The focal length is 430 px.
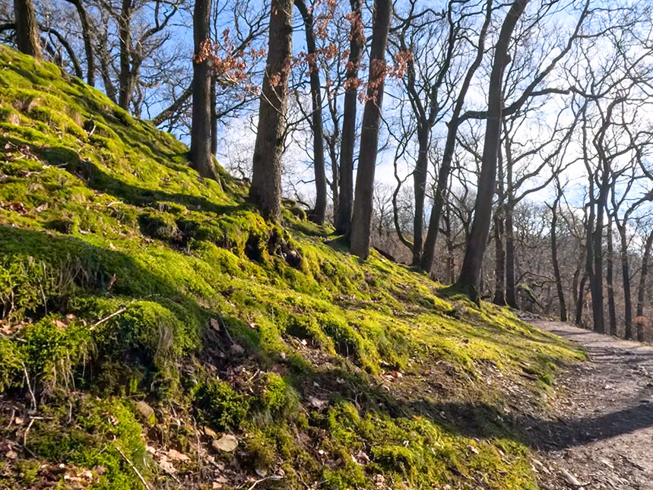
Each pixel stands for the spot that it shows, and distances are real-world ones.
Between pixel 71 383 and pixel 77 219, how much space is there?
2245 millimetres

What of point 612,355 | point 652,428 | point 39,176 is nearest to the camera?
point 39,176

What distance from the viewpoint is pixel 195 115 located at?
858 centimetres

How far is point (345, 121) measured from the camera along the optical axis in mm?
12177

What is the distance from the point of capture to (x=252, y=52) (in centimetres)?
577

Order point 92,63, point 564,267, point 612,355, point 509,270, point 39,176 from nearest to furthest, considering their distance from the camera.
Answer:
point 39,176, point 612,355, point 92,63, point 509,270, point 564,267

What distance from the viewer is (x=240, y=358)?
3.45 meters

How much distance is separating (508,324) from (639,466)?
6.47 m

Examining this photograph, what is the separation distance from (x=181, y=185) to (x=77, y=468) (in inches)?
205

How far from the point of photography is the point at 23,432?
2080 millimetres

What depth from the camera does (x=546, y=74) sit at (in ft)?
45.3

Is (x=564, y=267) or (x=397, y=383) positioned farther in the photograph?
(x=564, y=267)

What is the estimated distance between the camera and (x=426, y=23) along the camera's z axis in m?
15.1

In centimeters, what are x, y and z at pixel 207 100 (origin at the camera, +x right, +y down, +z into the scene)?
(-239, -291, 857)

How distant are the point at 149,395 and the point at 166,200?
11.6 feet

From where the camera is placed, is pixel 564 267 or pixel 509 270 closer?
pixel 509 270

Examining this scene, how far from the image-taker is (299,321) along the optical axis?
4.52 meters

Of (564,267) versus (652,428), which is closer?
(652,428)

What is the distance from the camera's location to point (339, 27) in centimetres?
945

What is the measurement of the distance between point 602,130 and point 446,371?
19.8 m

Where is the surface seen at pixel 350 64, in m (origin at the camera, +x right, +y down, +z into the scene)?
(0.38, -2.76, 6.47)

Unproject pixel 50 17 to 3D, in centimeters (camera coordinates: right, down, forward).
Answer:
(-896, -742, 1389)

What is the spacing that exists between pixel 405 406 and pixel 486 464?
2.64 ft
